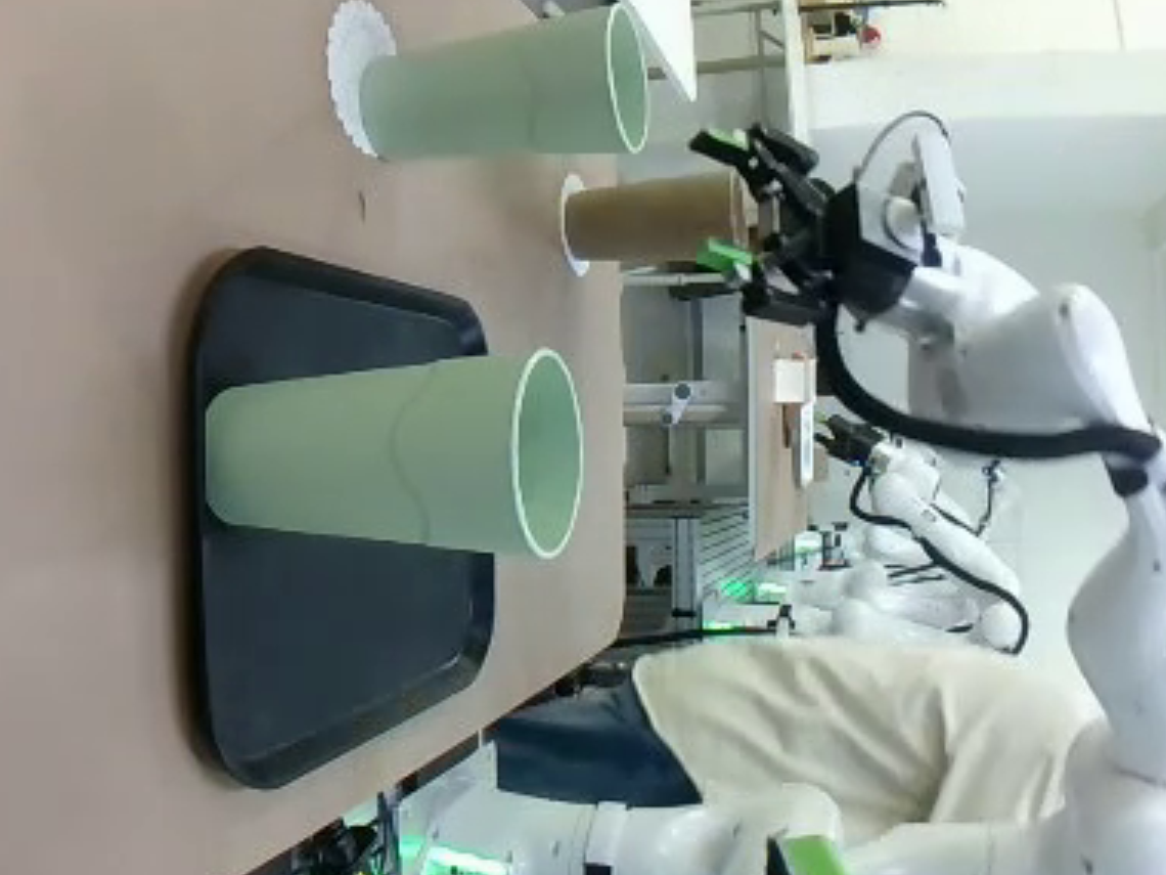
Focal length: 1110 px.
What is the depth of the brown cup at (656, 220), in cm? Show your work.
Actual size ≈ 7.6 cm
Endpoints: (651, 181), (662, 263)
Apparent size = sqrt((662 - 651)^2 + (263 - 181)^2) = 83 px
Depth = focal length * actual size / apparent size = 1110 * 7.6 / 83 = 101.6 cm
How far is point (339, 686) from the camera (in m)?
0.625
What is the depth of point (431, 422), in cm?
43.9
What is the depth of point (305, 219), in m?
0.581
